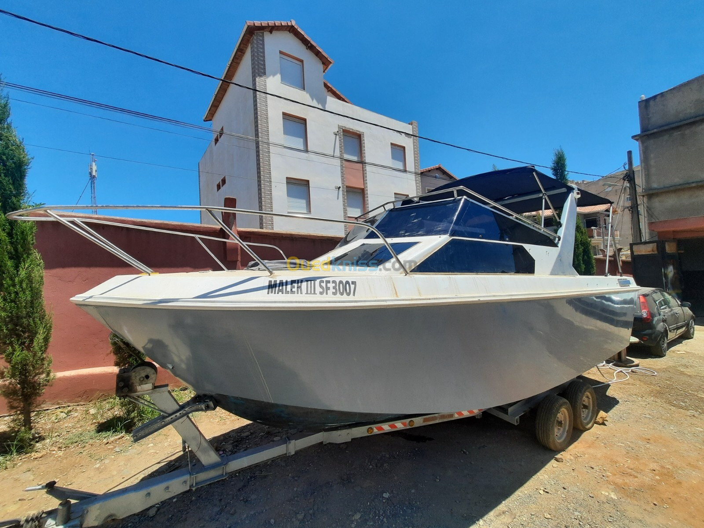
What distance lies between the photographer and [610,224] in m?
4.88

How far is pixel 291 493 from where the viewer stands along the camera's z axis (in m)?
2.58

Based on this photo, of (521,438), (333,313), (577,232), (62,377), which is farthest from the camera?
(577,232)

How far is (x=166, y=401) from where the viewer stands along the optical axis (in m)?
2.22

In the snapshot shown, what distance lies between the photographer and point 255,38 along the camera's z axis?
1267 cm

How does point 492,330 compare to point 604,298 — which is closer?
point 492,330

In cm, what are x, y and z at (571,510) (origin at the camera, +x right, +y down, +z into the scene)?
(148, 166, 235)

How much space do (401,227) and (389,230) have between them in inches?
5.4

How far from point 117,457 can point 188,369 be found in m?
2.09

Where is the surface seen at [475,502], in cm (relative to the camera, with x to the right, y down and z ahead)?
(87, 167, 245)

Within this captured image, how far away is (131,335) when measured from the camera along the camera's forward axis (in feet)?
6.73

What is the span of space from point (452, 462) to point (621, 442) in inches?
67.2

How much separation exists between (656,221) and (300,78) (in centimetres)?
1389

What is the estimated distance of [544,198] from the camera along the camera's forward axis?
13.4 ft

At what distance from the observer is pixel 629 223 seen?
90.1ft

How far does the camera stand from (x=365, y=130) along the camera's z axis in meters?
15.2

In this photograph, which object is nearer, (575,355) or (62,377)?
(575,355)

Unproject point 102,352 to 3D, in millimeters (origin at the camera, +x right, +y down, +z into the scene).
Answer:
(-3160, 1116, 4426)

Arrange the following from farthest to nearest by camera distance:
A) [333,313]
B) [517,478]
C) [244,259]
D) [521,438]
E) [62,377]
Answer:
[244,259] > [62,377] > [521,438] > [517,478] > [333,313]

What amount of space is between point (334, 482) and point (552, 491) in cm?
162

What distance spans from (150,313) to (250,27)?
1400 centimetres

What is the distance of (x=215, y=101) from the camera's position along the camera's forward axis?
637 inches

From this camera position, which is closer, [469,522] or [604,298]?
[469,522]
